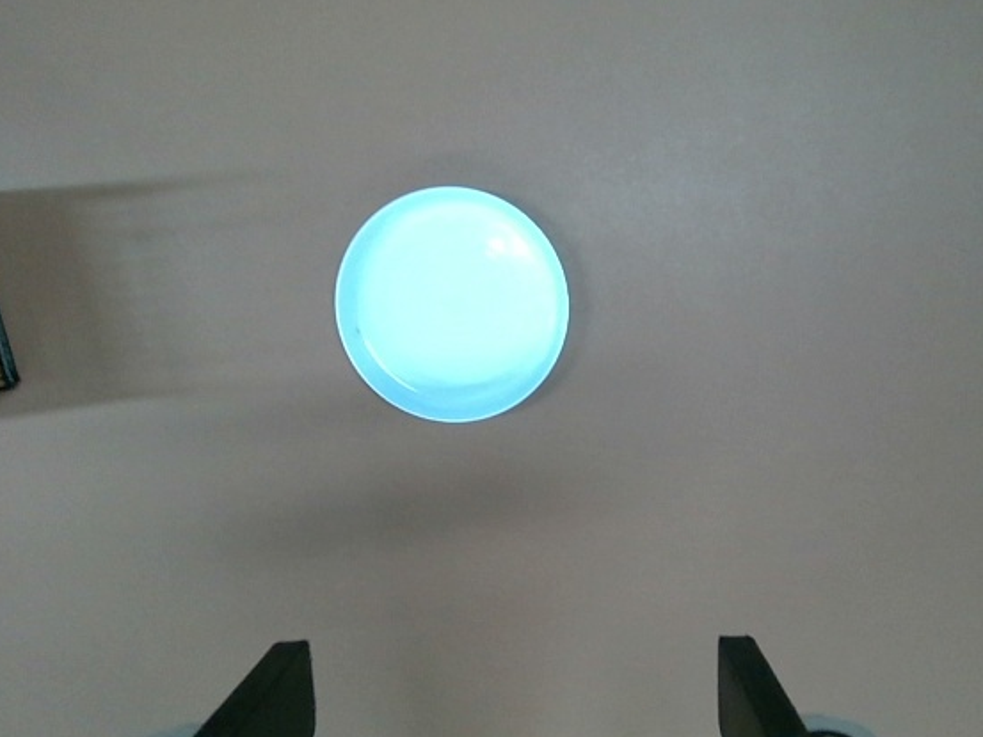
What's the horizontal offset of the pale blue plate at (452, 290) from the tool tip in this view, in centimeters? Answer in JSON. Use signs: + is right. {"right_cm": -7.3}
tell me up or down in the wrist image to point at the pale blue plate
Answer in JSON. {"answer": "up"}
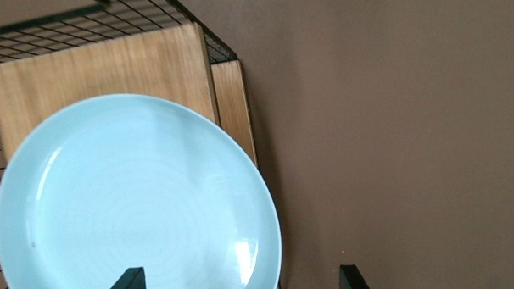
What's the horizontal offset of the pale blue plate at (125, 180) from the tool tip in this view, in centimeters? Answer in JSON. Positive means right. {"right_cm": -7.4}
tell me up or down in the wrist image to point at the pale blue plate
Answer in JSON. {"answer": "up"}
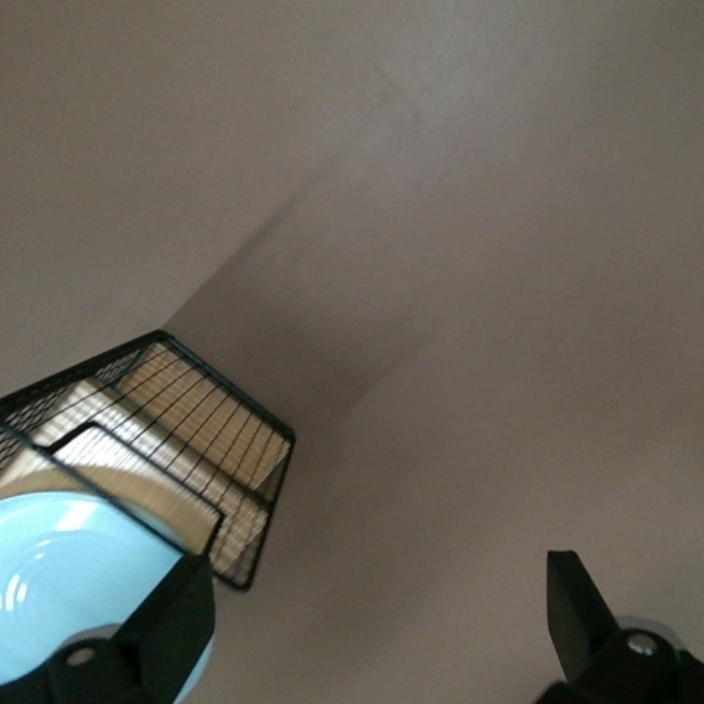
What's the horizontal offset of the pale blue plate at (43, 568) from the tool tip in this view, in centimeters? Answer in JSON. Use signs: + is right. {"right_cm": -21.4}
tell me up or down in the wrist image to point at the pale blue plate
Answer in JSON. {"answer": "down"}
